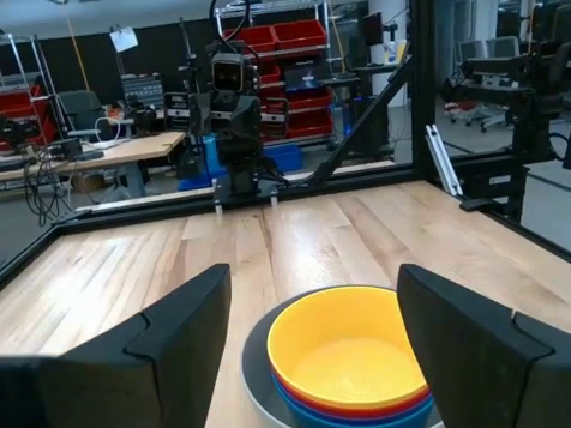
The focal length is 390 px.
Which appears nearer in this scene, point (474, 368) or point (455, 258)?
point (474, 368)

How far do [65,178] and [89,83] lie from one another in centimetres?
190.1

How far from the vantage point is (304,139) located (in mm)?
4059

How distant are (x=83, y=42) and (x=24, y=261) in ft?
14.36

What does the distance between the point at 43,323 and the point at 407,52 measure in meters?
0.73

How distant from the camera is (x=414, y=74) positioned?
28.69 inches

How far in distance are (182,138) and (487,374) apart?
259.3 cm

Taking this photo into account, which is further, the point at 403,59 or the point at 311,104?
the point at 311,104

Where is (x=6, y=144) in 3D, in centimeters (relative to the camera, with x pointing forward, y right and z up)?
(262.7, -191.6, 47.8)

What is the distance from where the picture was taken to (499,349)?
0.07 m

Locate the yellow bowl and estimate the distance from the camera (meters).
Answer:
[347, 350], 0.298 meters

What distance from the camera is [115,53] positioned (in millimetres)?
4223

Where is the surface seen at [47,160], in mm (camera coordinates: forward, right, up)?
(2048, -1271, 288)

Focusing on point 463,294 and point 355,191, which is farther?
point 355,191

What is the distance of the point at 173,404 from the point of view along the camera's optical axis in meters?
0.07

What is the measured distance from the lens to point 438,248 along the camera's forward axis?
0.52 meters

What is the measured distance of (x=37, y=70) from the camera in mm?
4110

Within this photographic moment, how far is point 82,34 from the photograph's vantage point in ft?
13.46
